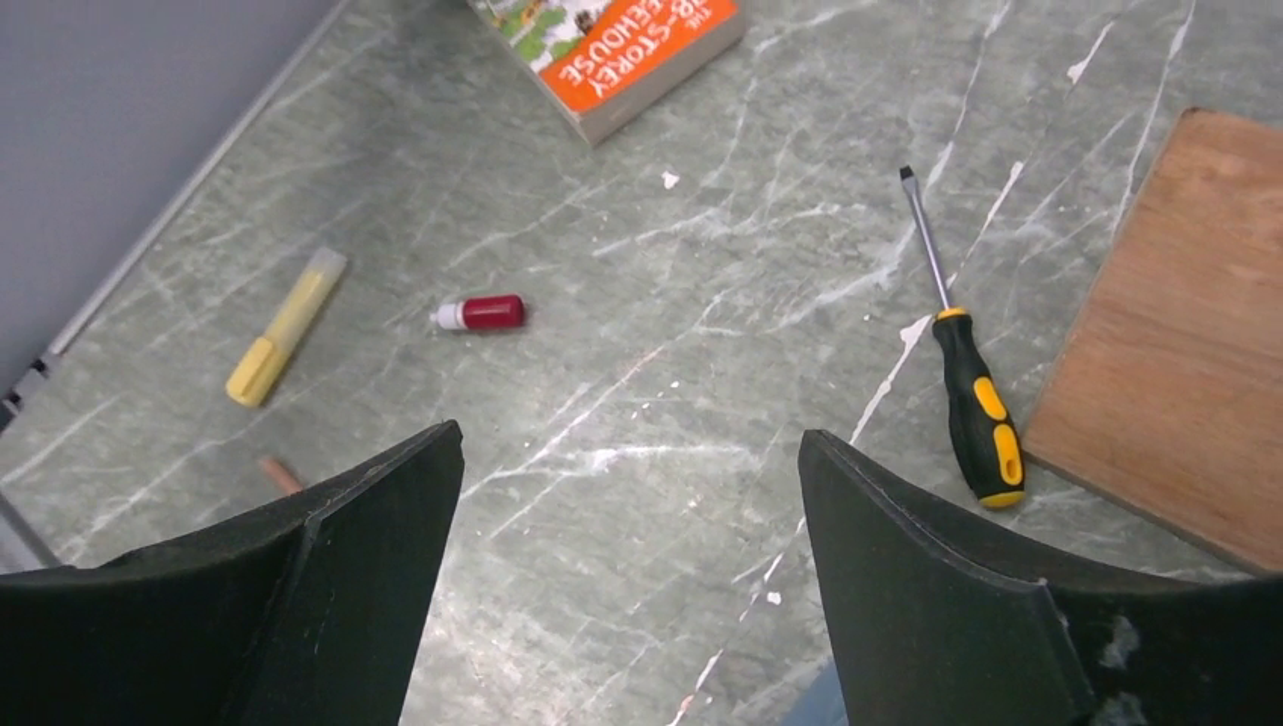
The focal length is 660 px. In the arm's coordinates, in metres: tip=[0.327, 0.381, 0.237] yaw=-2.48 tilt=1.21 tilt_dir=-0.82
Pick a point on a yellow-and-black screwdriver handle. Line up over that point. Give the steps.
Yellow-and-black screwdriver handle: at (982, 430)
Where the gripper would land: (737, 524)
Gap right in the image ~ 0.124 m
Gap up in the image ~ 0.040 m
Image right, in the arm's axes = (cos(yaw), sin(yaw)) = (cos(-2.48), sin(-2.48)) = (-0.789, -0.614)
Image up, in the arm's axes = (-sin(yaw), cos(yaw)) = (0.614, -0.789)
Move = gap right * image right + gap up * image up = 0.124 * (-0.789, -0.614) + 0.040 * (0.614, -0.789) = (-0.073, -0.108) m
Goal = tip + move = (0.327, 0.381) + (-0.073, -0.108) = (0.254, 0.273) m
Length of the move = sqrt((-0.073)**2 + (-0.108)**2) = 0.130 m
Already lined up (within 0.02 m)? 0.130 >= 0.02, so no
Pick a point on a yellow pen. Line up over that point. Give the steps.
Yellow pen: at (251, 381)
Where the gripper would land: (737, 524)
Gap right in the image ~ -0.311 m
Gap up in the image ~ 0.094 m
Image right, in the arm's axes = (cos(yaw), sin(yaw)) = (cos(-2.48), sin(-2.48)) = (-0.789, -0.614)
Image up, in the arm's axes = (-sin(yaw), cos(yaw)) = (0.614, -0.789)
Move = gap right * image right + gap up * image up = -0.311 * (-0.789, -0.614) + 0.094 * (0.614, -0.789) = (0.303, 0.117) m
Goal = tip + move = (0.327, 0.381) + (0.303, 0.117) = (0.630, 0.498) m
Length of the move = sqrt(0.303**2 + 0.117**2) = 0.325 m
Already lined up (within 0.02 m)? 0.325 >= 0.02, so no
